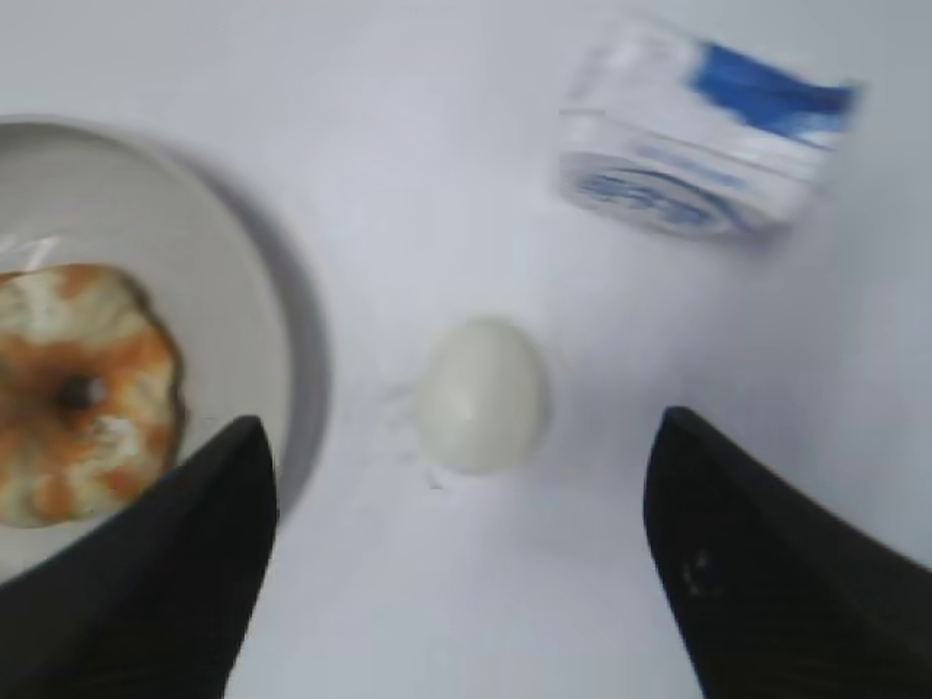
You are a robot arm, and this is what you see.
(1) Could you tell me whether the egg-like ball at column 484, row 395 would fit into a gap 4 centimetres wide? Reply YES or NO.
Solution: NO
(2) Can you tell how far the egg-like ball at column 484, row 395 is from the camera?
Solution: 31 centimetres
